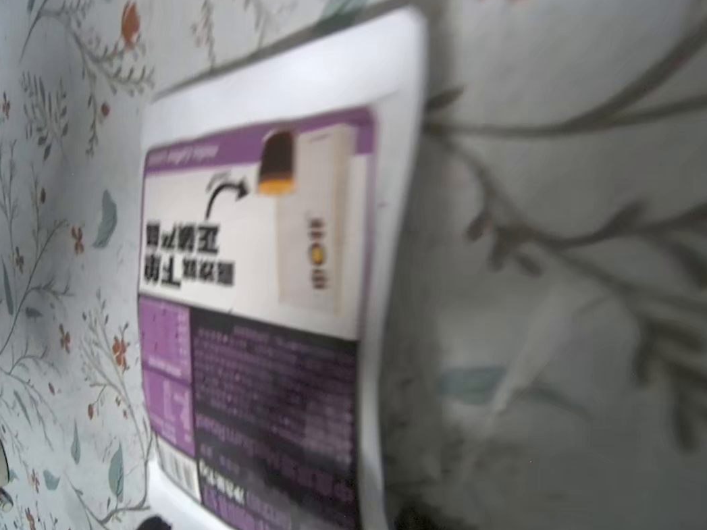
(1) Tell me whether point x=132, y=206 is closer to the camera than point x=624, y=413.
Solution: no
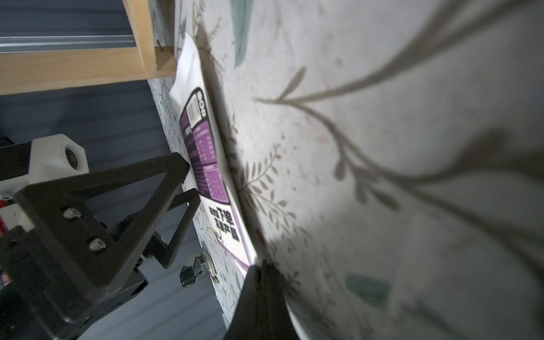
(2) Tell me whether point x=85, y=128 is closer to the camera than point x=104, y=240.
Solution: no
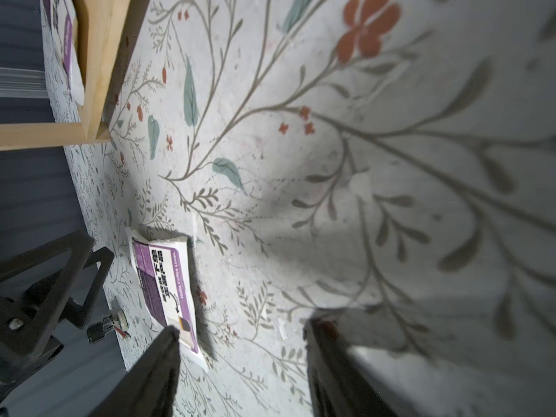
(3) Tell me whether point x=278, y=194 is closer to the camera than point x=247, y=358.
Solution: yes
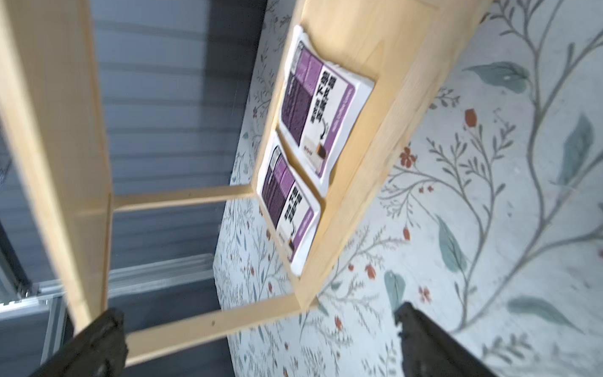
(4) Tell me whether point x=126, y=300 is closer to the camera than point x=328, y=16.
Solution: no
